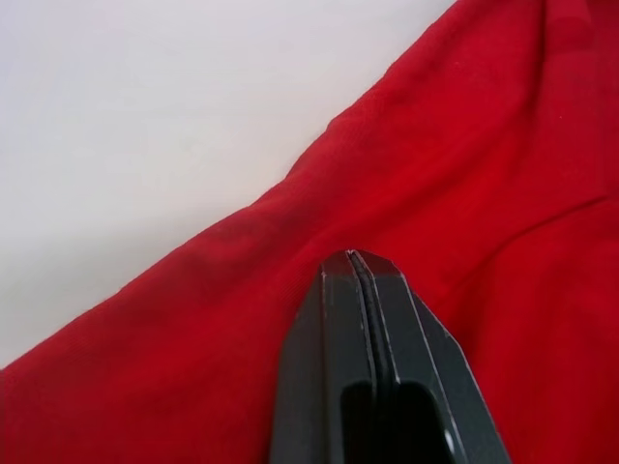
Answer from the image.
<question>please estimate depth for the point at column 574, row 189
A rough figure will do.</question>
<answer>Approx. 11 centimeters.</answer>
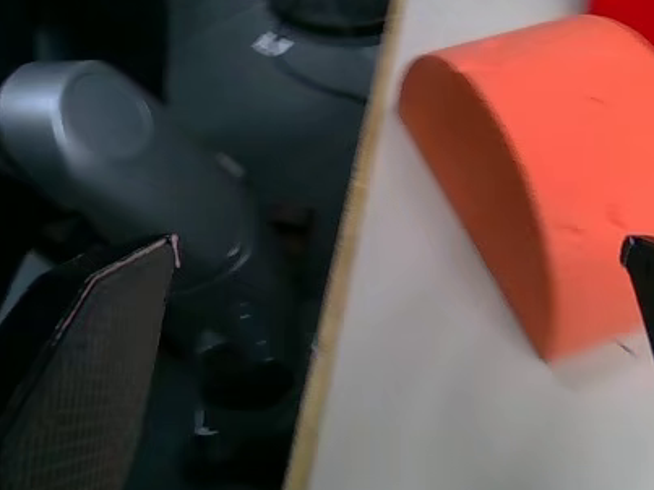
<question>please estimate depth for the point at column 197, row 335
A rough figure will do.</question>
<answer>Approx. 56 centimeters.</answer>
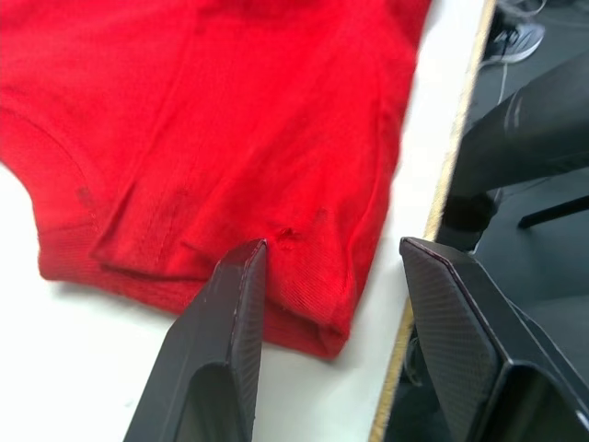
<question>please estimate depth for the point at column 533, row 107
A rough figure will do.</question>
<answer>Approx. 35 centimeters.</answer>
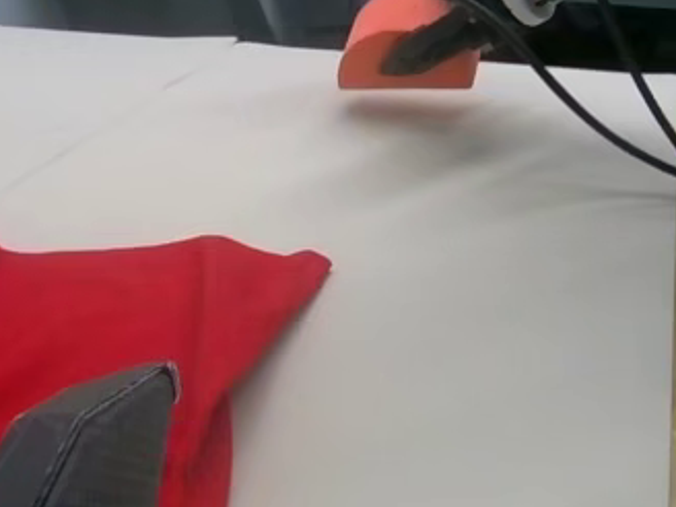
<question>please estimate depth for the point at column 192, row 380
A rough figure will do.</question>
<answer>Approx. 32 centimeters.</answer>
